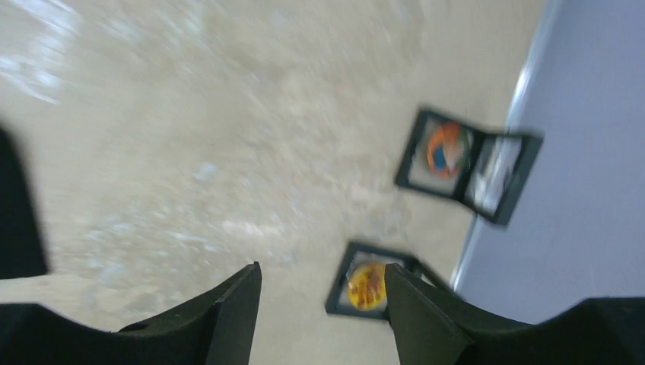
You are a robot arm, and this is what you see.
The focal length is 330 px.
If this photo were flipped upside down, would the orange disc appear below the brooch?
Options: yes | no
yes
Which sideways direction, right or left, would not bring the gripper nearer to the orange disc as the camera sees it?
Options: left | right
left
